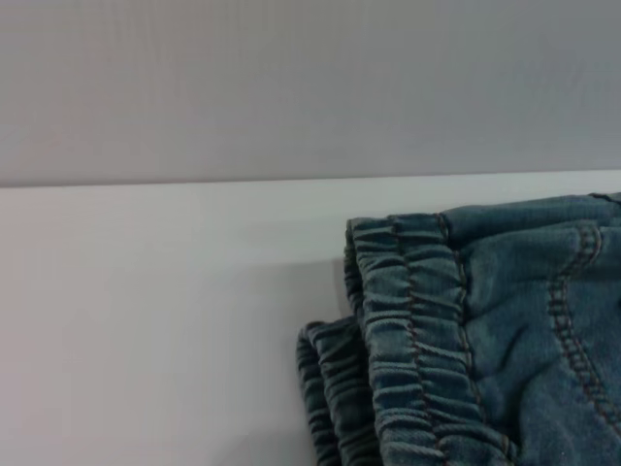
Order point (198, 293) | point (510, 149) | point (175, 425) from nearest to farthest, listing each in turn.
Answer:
point (175, 425) → point (198, 293) → point (510, 149)

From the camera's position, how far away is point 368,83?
0.300m

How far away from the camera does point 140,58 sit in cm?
27.9

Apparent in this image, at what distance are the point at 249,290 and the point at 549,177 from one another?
198mm

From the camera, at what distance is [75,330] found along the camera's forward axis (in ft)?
0.892

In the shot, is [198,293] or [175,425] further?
[198,293]

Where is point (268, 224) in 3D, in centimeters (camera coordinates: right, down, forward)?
(-2.0, -0.6, 32.7)

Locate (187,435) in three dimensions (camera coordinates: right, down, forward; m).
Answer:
(-0.047, 0.080, 0.239)

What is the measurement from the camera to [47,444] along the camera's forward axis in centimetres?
23.4

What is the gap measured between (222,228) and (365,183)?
89 mm

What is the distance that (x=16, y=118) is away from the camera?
29.8 cm

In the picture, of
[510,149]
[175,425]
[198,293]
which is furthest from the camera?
[510,149]

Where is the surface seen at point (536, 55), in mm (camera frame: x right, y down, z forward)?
(116, -90, 298)

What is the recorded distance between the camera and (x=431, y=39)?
28.5cm

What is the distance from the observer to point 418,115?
1.046 feet

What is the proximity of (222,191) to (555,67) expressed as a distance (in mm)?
189

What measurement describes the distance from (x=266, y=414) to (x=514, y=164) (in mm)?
212

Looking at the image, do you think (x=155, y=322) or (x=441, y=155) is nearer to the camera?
(x=155, y=322)

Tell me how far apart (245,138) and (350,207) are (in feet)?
0.233

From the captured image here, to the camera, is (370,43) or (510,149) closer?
(370,43)

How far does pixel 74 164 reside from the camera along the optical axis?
0.324 meters

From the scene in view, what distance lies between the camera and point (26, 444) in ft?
0.764

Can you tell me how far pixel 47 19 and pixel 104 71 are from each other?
32mm
